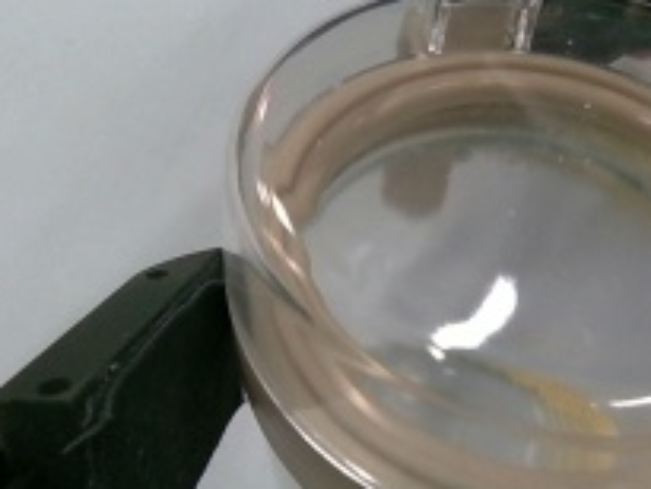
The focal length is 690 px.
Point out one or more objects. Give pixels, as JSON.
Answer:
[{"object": "clear lid", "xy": [547, 258]}]

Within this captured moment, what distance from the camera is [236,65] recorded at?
252mm

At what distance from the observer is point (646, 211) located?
0.298 feet

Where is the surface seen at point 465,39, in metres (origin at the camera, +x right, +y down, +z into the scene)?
(0.021, -0.030, 0.101)

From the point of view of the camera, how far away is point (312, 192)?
0.090 meters

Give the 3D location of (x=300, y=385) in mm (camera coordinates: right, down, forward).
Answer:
(-2, 15, 76)

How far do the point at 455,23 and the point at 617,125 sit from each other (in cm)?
2.8

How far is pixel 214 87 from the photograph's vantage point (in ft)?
0.804

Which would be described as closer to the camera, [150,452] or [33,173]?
[150,452]

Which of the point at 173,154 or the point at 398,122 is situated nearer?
the point at 398,122

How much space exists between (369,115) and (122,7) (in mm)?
206

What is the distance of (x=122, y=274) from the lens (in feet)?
0.652

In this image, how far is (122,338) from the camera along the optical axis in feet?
0.263

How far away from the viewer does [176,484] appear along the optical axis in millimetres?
86

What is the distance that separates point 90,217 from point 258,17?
10.4 centimetres

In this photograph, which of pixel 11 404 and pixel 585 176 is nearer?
pixel 11 404

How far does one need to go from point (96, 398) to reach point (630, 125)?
0.075 m

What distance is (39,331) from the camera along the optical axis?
0.619 ft
